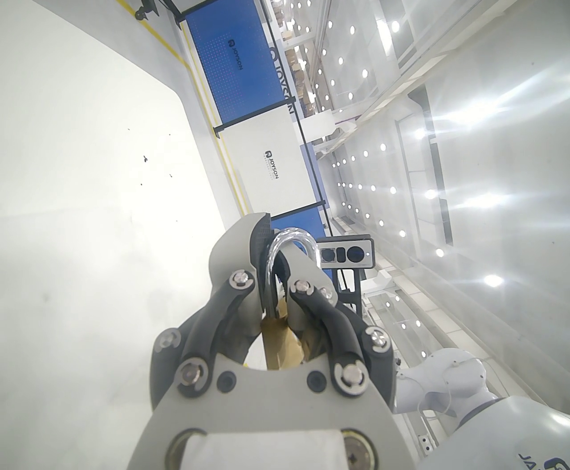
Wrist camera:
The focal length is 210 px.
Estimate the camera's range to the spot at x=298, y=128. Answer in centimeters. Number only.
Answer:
291.3
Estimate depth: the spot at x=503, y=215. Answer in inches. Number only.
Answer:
141.1
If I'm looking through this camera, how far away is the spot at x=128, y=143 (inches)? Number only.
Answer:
13.4
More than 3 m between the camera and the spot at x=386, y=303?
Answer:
yes
